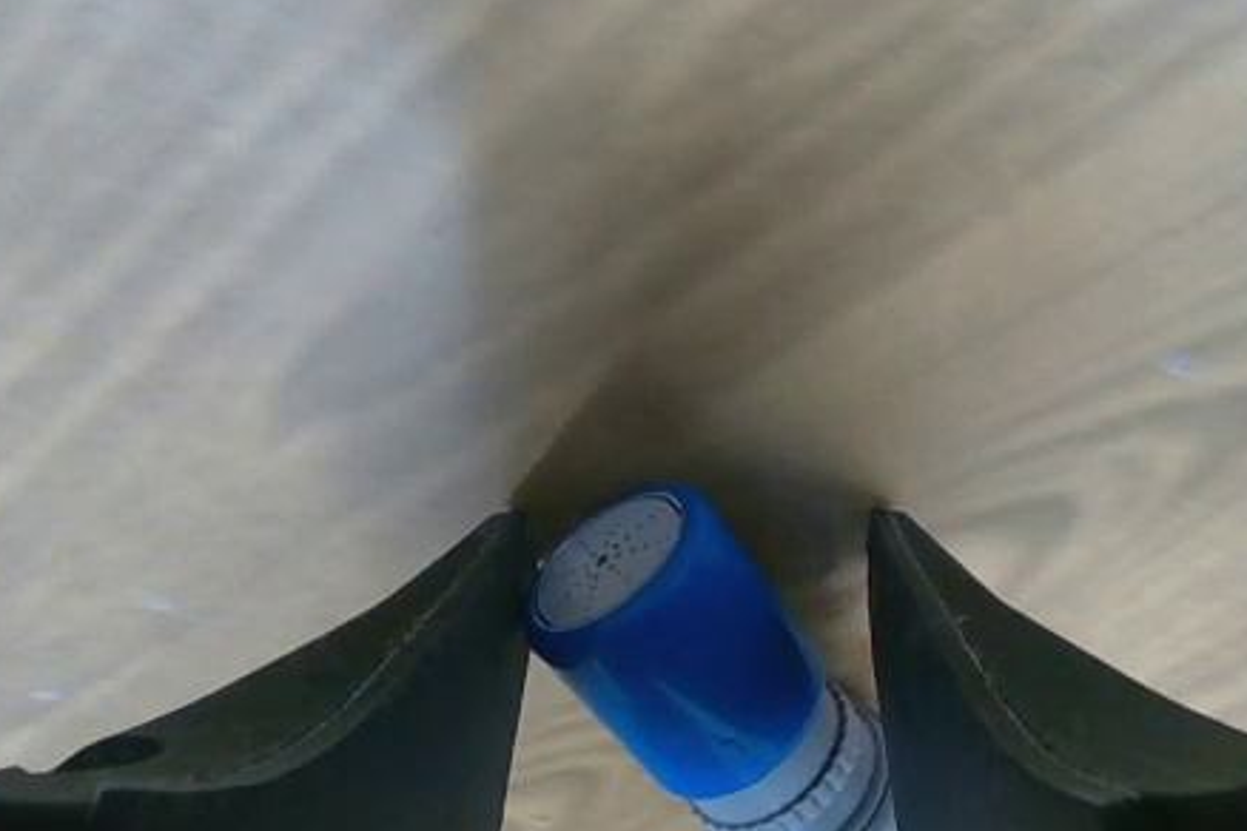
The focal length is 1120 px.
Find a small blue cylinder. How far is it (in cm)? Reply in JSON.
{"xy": [661, 621], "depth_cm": 13.1}
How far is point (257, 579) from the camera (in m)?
0.158
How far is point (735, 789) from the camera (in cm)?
14.0
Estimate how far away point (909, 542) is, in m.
0.128
